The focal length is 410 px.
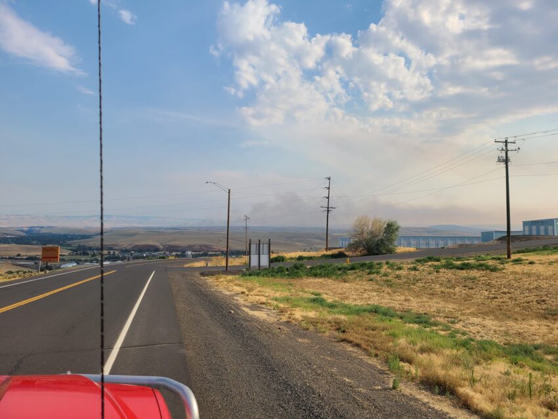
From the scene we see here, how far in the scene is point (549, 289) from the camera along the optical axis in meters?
23.2

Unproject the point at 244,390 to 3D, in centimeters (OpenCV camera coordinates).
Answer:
(-55, 288, 654)

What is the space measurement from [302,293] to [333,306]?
6.46m

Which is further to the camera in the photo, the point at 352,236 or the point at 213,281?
the point at 352,236

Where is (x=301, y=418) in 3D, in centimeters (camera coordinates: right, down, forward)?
(30, 280, 552)

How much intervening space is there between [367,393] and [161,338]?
5.74 m

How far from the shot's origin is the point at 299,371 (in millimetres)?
7730

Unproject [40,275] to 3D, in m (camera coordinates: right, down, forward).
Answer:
(-20.42, 5.64, 35.16)

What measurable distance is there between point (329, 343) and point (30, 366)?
669cm

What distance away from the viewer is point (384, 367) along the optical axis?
8547 mm

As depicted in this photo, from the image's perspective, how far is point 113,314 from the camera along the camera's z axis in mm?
14445

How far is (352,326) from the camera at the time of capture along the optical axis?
13000 millimetres

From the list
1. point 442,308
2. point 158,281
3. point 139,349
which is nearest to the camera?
point 139,349

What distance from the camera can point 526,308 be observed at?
20062 mm

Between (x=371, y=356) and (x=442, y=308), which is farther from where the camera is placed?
(x=442, y=308)

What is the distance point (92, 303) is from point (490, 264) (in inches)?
1211

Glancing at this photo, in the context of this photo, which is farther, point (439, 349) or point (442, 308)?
point (442, 308)

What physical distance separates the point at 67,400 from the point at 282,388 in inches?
186

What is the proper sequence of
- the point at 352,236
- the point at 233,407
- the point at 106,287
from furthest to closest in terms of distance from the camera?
the point at 352,236, the point at 106,287, the point at 233,407

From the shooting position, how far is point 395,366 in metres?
8.36

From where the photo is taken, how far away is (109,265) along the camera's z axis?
2061 inches

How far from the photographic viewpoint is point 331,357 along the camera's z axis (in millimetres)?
9062

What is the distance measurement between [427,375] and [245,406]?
375cm
